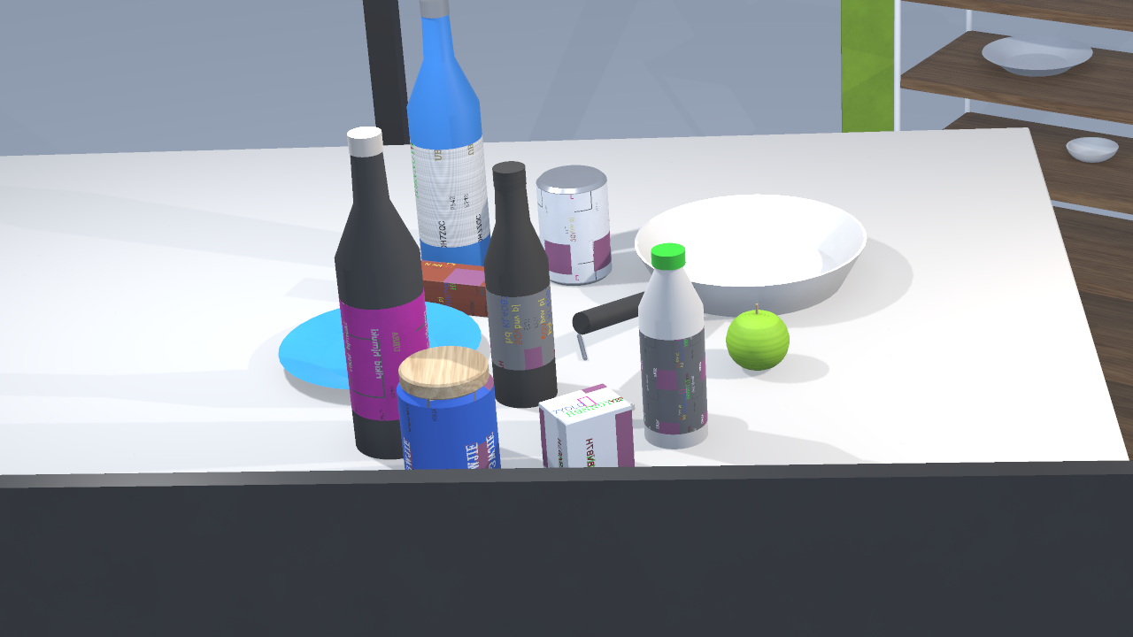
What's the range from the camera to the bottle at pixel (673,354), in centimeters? 194
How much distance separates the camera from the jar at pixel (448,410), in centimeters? 186
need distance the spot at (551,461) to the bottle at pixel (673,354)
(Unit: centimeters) 14
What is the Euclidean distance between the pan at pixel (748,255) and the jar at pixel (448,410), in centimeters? 58
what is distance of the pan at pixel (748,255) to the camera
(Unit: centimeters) 234
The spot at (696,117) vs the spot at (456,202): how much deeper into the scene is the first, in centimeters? 269
